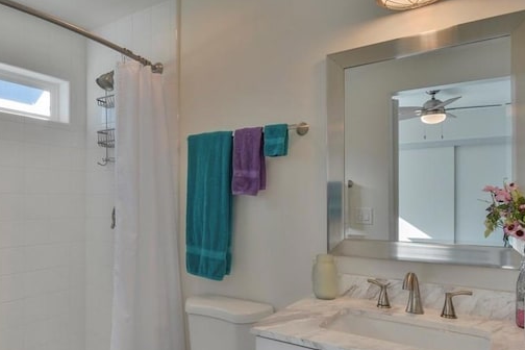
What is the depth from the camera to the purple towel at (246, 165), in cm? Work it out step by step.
Edges: (248, 127), (248, 195)
Physical size across the line of sight ≈ 31.6 cm
Size in the image = 195 - 127 = 68 px
Focal length ≈ 380 px
Distance = focal length * physical size / size in the image = 380 * 31.6 / 68 = 176.6 cm
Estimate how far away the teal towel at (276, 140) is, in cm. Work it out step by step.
Edges: (275, 123), (275, 157)
Physical size across the line of sight ≈ 14.8 cm
Size in the image = 157 - 123 = 34 px
Distance = focal length * physical size / size in the image = 380 * 14.8 / 34 = 165.4 cm
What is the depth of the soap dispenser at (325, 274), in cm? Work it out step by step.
Edges: (325, 253), (325, 299)
Physical size across the line of sight ≈ 18.6 cm
Size in the image = 299 - 253 = 46 px
Distance = focal length * physical size / size in the image = 380 * 18.6 / 46 = 153.7 cm
